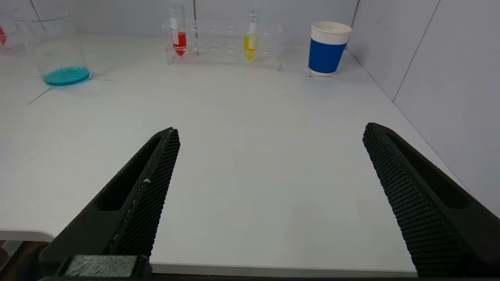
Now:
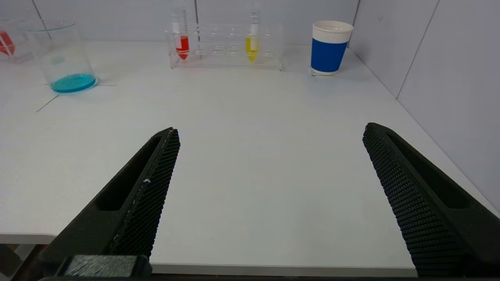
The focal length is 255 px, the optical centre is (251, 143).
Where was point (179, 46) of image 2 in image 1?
[176, 42]
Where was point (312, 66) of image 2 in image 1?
[310, 67]
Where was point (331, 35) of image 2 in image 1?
[329, 36]
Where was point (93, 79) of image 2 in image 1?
[87, 73]
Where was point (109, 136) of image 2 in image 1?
[103, 131]
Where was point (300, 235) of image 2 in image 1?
[295, 236]
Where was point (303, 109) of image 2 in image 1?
[300, 109]
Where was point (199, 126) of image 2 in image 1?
[195, 124]
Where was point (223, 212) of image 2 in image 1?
[218, 211]
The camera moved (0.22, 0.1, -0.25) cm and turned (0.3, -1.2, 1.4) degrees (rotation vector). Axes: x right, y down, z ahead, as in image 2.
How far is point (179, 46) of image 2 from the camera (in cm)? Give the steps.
Match in image 1: (176, 42)
Lens distortion: small
With the camera's turn undone = (176, 42) rotated by (-0.3, 1.2, -1.4) degrees = (180, 46)
Disparity in x = 180 - 179 = 1 px, too small to triangulate
Estimated depth ≈ 51.7 cm
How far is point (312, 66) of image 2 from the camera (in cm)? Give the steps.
Match in image 1: (310, 67)
Lens distortion: small
With the camera's turn undone = (310, 67) rotated by (-0.3, 1.2, -1.4) degrees = (314, 67)
Disparity in x = 314 - 312 = 2 px, too small to triangulate
Estimated depth ≈ 52.6 cm
